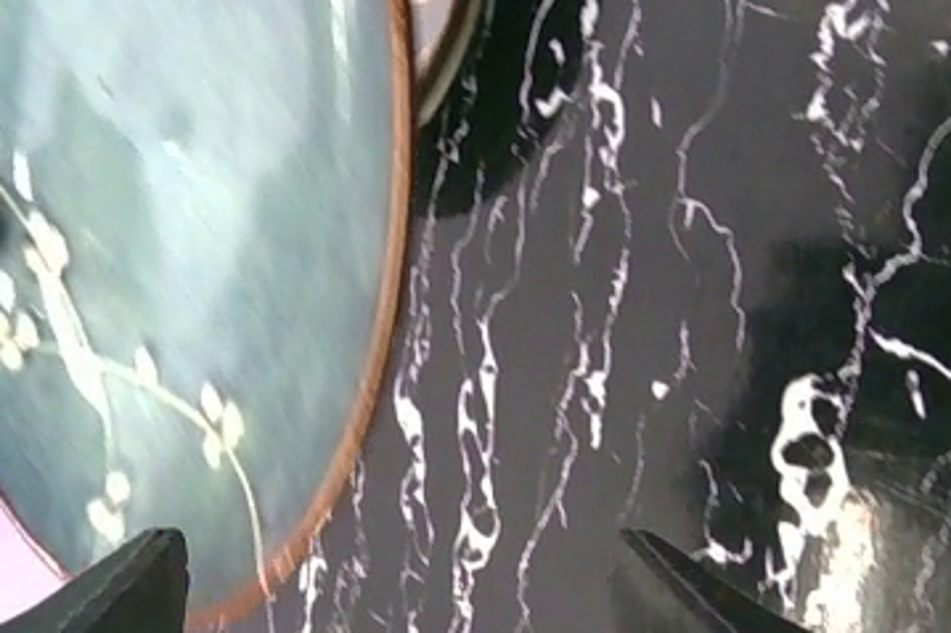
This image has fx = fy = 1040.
### remaining TCP advance to the teal plate at (152,11)? Answer in a sentence.
The approach-axis offset between the TCP and the teal plate at (152,11) is 11.6 centimeters.

### You're trying to reach the teal plate at (152,11). Move left or right? Answer in a sentence.
The teal plate at (152,11) is positioned to the gripper's left.

